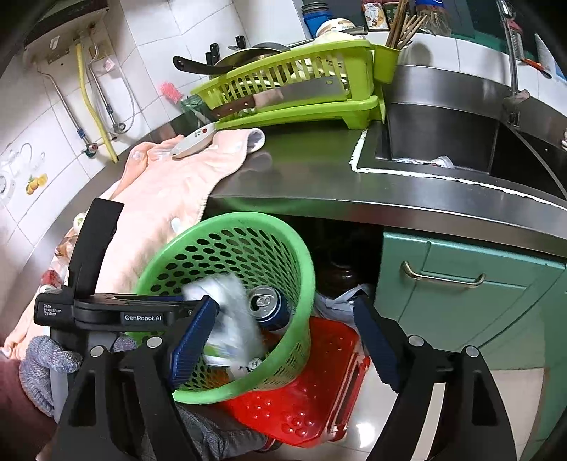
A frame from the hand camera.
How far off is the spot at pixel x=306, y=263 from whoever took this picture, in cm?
22.7 cm
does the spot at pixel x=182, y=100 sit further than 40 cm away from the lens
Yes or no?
Yes
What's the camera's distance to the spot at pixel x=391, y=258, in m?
0.268 m
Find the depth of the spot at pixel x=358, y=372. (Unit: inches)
15.3 in
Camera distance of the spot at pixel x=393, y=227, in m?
0.242 m
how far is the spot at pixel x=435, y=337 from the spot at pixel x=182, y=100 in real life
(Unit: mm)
1019 mm
